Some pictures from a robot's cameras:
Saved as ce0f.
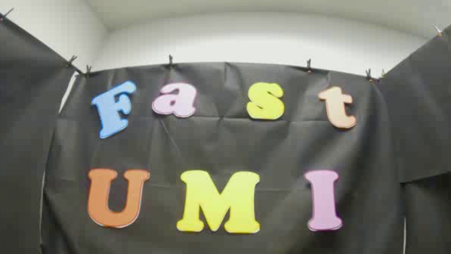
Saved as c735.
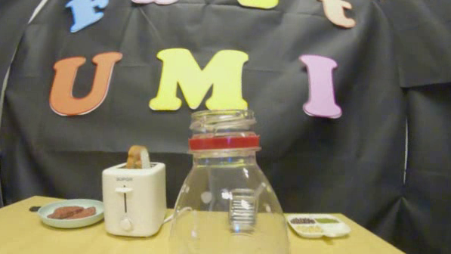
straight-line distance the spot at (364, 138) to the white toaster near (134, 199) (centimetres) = 84.4
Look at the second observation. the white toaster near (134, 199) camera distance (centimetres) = 48.1
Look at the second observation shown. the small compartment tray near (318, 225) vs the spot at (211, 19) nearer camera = small compartment tray near (318, 225)
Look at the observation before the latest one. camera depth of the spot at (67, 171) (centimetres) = 116.5
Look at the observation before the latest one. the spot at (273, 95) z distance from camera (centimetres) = 133.5
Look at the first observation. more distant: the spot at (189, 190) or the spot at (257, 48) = spot at (257, 48)
